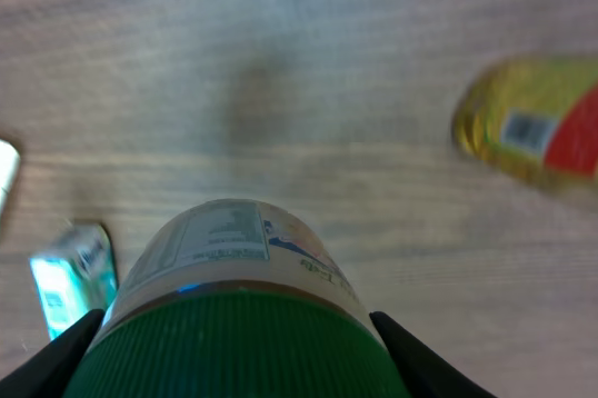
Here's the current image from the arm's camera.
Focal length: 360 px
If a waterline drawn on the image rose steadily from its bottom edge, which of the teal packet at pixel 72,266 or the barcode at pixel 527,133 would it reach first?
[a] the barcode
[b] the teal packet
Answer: b
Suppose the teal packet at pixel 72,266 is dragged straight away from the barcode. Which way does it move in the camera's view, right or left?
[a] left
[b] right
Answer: a
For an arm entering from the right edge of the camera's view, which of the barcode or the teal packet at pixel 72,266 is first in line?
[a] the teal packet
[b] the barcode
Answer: b
